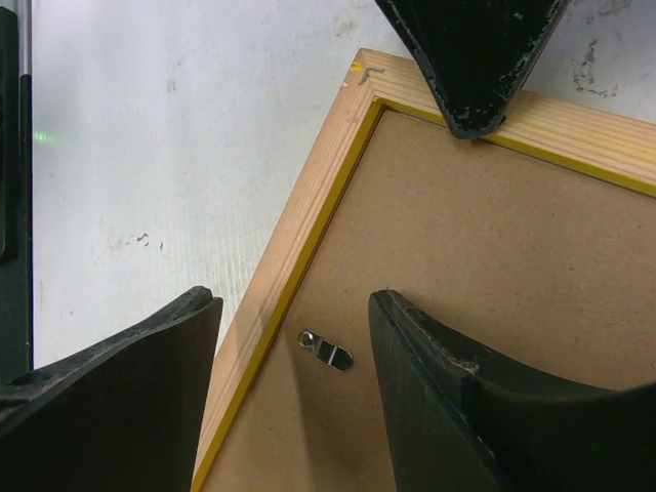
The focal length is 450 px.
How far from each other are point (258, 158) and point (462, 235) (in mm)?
100

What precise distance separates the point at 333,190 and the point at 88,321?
6.87 inches

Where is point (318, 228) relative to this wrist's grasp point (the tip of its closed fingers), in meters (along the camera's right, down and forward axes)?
(0.008, -0.025, 0.016)

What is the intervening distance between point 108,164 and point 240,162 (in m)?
0.102

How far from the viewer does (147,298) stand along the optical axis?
0.740 feet

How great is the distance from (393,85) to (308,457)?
13.6 centimetres

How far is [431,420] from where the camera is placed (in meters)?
0.087

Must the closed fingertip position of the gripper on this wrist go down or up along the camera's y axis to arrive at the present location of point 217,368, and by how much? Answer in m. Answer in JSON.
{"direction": "down", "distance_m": 0.031}

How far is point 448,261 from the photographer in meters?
0.147

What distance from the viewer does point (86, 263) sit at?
254 mm

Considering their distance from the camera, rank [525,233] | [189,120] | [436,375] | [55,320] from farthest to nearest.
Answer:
[55,320] > [189,120] > [525,233] > [436,375]

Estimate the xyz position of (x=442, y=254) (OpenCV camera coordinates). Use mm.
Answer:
(37, 3, 148)

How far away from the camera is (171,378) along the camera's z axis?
0.321ft

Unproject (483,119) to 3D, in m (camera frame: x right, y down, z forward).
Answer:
(0.044, -0.036, 0.129)

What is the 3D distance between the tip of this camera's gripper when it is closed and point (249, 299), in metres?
0.029

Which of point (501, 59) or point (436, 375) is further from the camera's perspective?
point (501, 59)

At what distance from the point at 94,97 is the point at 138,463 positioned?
0.847 feet

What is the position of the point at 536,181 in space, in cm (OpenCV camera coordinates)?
(6.3, -1.9, 13.8)

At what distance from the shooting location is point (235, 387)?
0.557 ft

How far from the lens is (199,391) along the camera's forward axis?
0.125m

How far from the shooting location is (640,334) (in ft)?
0.399

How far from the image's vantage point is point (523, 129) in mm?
132

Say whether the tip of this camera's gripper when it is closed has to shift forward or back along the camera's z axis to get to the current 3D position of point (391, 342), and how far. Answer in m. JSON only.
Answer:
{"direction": "back", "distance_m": 0.026}

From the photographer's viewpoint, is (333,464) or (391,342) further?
(333,464)

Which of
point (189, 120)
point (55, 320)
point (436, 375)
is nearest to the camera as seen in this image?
point (436, 375)

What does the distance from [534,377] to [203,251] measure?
0.539 ft

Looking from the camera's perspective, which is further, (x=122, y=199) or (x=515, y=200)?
(x=122, y=199)
